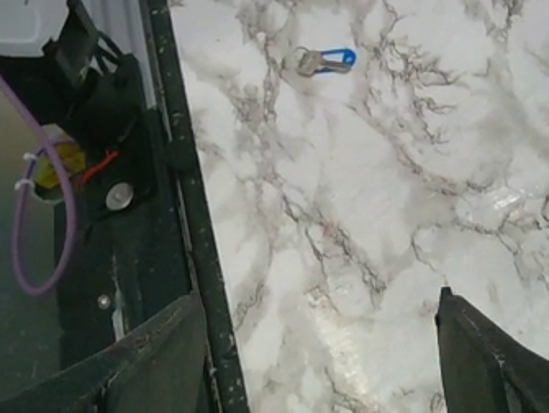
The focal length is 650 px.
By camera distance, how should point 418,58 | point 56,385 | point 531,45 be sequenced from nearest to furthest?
1. point 56,385
2. point 531,45
3. point 418,58

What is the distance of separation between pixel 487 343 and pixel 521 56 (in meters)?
0.424

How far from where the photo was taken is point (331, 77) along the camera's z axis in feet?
1.834

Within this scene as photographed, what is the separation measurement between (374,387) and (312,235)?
13.0 centimetres

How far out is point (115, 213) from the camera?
1.960ft

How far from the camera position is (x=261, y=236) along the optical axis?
1.672ft

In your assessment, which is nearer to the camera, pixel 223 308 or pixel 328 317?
pixel 328 317

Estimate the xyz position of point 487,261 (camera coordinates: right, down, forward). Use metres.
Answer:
(0.140, 0.036, 0.410)

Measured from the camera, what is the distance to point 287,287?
18.70 inches

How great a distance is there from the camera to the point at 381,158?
19.40 inches

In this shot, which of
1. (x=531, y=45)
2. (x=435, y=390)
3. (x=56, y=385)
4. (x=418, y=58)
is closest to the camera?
(x=56, y=385)

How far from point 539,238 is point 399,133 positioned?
0.471 ft

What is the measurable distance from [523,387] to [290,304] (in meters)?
0.384

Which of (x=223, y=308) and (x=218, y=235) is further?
(x=218, y=235)

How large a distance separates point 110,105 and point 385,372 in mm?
360

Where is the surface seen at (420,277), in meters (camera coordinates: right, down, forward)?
(0.099, 0.048, 0.428)

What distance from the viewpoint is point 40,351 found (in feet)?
1.836

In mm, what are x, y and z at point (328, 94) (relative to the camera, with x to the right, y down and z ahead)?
(47, -96, 552)

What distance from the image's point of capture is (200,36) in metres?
0.676

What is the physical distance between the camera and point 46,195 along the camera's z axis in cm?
65.8

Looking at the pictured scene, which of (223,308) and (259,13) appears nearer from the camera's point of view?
(223,308)

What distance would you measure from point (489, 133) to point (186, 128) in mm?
300

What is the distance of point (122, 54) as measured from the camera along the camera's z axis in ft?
2.215
